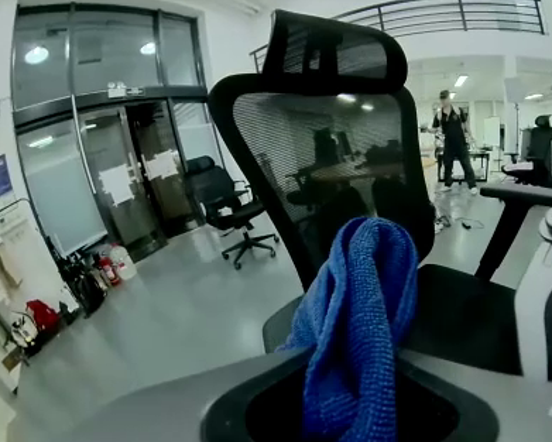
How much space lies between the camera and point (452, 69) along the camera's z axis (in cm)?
285.1

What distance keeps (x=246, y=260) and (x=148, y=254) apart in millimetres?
2224

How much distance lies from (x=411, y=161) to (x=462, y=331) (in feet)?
1.395

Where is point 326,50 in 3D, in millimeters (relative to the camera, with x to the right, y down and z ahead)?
(77, -344, 365)

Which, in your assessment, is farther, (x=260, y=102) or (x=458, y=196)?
(x=458, y=196)

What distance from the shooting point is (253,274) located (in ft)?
6.333

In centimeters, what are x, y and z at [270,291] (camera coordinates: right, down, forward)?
(-5.8, 53.5, 160.7)

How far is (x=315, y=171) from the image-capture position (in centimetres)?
39.9

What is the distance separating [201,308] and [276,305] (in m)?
0.677

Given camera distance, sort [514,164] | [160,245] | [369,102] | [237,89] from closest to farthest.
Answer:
[237,89]
[369,102]
[514,164]
[160,245]

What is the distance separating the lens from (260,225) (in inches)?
122.48

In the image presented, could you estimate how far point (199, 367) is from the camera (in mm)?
1114

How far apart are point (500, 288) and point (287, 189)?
0.570 metres

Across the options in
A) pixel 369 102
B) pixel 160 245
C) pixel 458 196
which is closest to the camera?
pixel 369 102

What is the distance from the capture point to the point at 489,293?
1.065ft

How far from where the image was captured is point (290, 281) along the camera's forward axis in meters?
1.645

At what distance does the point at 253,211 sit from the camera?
2.121 m

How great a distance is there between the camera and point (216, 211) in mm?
2113

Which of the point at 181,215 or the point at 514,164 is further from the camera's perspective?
the point at 181,215

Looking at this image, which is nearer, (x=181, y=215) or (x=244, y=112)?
(x=244, y=112)

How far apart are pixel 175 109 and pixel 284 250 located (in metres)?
3.510

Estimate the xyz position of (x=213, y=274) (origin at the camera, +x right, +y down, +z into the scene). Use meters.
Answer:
(-0.639, 0.524, 2.173)

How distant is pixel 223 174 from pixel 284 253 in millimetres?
1119
